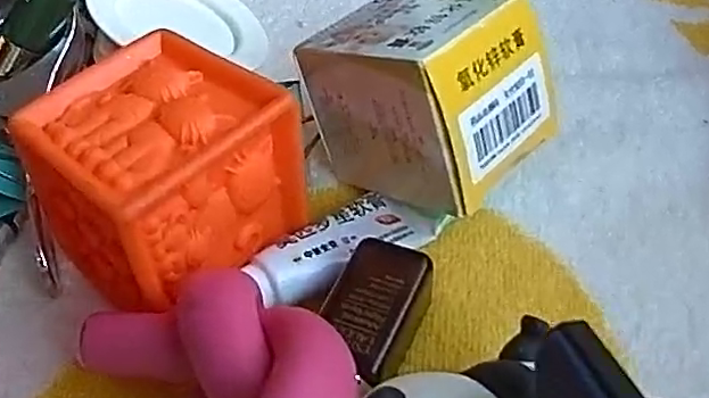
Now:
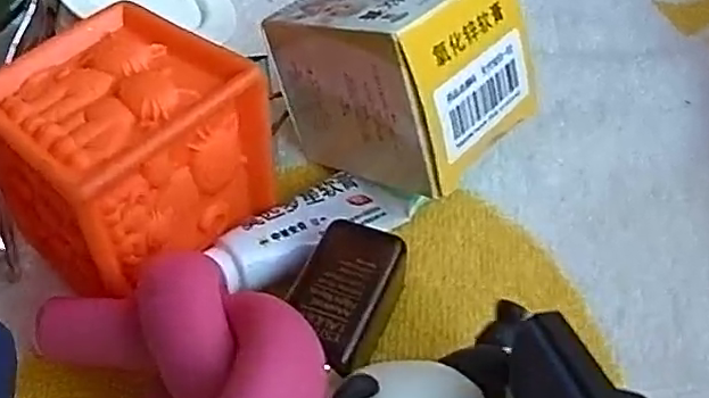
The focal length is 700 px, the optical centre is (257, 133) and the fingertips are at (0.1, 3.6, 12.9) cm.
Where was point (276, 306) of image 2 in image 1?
[309, 320]
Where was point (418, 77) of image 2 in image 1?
[443, 102]
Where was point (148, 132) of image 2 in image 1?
[187, 155]
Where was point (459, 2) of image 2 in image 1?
[482, 30]
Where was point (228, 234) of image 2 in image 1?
[263, 252]
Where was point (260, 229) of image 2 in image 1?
[293, 247]
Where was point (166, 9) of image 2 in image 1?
[202, 36]
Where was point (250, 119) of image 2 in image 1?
[284, 143]
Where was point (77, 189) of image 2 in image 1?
[121, 210]
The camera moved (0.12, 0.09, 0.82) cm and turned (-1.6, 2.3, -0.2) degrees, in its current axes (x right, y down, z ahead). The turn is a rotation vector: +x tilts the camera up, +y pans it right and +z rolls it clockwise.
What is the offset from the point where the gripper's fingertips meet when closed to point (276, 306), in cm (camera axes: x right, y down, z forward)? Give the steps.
Same point in image 1: (309, 320)
Lens distortion: small
Corrected for the turn = (309, 320) rotated by (1.6, -2.3, 0.2) degrees = (280, 299)
Disparity in y = 299 - 306 = -7 px, too small to triangulate
Depth ≈ 12.2 cm
Right of the camera = (x - centre x) * depth / focal length = (276 - 257) * 12.2 / 700 = 0.3 cm
Down from the camera = (y - centre y) * depth / focal length = (306 - 133) * 12.2 / 700 = 3.0 cm
Offset = (right, down, depth) - fingertips = (0.3, 3.0, 12.2) - (0.1, 3.6, 12.9) = (0.2, -0.6, -0.7) cm
If I closed now, would that point be between the fingertips? yes
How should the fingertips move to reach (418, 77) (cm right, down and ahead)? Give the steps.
Same point in image 1: (443, 102)
Lens distortion: small
Corrected for the turn = (443, 102) rotated by (1.6, -2.3, 0.2) degrees = (414, 83)
Disparity in y = 83 - 77 = 6 px, too small to triangulate
Depth ≈ 15.0 cm
Right of the camera = (x - centre x) * depth / focal length = (418 - 257) * 15.0 / 700 = 3.5 cm
Down from the camera = (y - centre y) * depth / focal length = (77 - 133) * 15.0 / 700 = -1.2 cm
Offset = (right, down, depth) - fingertips = (3.5, -1.2, 15.0) - (0.1, 3.6, 12.9) = (3.4, -4.8, 2.1) cm
If I closed now, would that point be between the fingertips? no
